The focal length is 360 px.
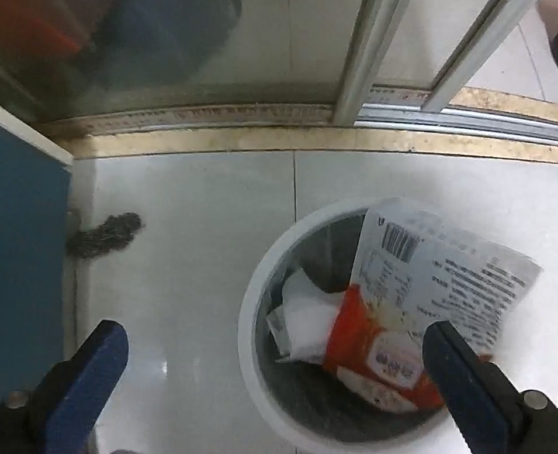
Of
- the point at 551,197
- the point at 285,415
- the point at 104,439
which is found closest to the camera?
the point at 285,415

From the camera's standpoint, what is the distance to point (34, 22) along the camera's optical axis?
1.065 feet

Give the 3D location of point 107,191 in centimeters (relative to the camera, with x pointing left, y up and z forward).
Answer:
(31.9, 6.5, 60.8)

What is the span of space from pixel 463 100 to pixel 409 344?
0.574 m

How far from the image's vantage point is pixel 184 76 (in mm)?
513

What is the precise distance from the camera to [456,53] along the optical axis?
0.465 m

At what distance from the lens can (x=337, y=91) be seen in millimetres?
572

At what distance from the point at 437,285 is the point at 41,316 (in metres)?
0.469

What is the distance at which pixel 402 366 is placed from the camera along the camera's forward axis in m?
0.322

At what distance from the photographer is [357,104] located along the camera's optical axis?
56.8cm

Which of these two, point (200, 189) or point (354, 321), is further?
point (200, 189)

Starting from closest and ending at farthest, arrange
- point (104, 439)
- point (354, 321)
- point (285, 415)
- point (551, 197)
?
point (285, 415), point (354, 321), point (104, 439), point (551, 197)

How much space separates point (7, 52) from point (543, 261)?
1.044m

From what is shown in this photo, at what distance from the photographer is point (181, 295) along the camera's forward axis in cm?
58.1

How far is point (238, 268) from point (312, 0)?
1.381 feet

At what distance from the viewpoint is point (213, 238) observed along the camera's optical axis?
599 mm

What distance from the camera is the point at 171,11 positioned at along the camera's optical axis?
14.06 inches

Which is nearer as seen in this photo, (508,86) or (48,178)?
(48,178)

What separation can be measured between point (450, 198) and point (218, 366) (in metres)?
0.517

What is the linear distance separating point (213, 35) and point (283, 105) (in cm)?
22.8

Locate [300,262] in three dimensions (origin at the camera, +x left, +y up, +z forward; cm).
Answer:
(-2.4, -3.9, 39.3)

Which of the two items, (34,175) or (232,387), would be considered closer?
(34,175)

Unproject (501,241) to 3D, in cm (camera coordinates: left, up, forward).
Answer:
(-43.8, -3.2, 60.7)
